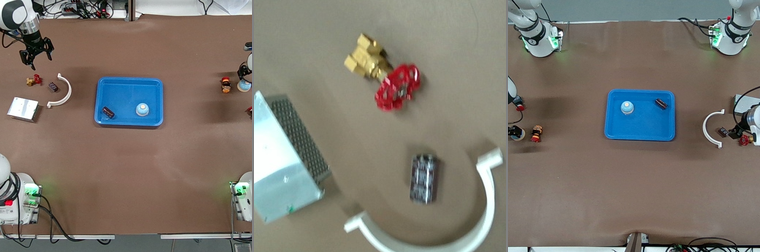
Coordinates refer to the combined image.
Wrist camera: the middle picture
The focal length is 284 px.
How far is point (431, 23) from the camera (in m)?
0.270
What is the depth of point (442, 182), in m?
0.317
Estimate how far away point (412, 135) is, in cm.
30.8
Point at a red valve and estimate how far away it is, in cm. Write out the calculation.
Location: (395, 85)
Edge pixels: (379, 107), (417, 68)
Apparent span = √((417 − 379)² + (107 − 68)²) = 54 px
Real span ≈ 5.0 cm
Depth = focal length × real span / apparent span = 284 × 5.0 / 54 = 26.3 cm
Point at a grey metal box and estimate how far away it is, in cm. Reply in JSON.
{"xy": [267, 157], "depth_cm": 31.5}
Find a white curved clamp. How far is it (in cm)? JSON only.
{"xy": [431, 248], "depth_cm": 34.2}
